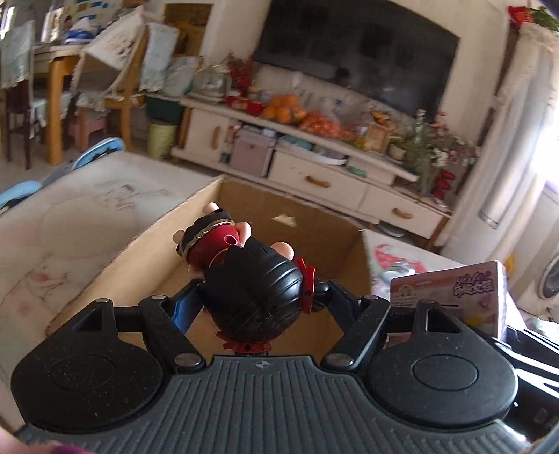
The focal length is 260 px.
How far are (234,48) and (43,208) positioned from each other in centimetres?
147.2

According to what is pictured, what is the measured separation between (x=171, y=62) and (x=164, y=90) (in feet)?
0.648

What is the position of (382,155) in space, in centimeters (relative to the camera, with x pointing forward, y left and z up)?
(129.9, -64.7, 38.9)

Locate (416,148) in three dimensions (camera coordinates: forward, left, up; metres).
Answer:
(1.248, -0.851, 0.439)

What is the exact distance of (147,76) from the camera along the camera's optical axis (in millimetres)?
1167

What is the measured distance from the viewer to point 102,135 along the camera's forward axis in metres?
1.541

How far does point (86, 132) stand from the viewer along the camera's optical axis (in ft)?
4.422

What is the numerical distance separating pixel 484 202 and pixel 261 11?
1.666 meters

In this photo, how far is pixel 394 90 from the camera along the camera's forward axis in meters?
1.195

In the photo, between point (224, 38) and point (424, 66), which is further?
point (224, 38)

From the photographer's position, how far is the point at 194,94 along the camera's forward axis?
4.409ft

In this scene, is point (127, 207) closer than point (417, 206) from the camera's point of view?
Yes

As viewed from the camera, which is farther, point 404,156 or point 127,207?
point 404,156

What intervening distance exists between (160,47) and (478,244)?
2082 mm

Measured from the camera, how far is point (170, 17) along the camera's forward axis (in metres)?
1.268

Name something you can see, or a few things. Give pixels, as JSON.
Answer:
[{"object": "red dress", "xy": [213, 245]}]

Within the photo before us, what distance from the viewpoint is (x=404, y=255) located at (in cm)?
47.8

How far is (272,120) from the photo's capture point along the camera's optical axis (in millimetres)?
1246
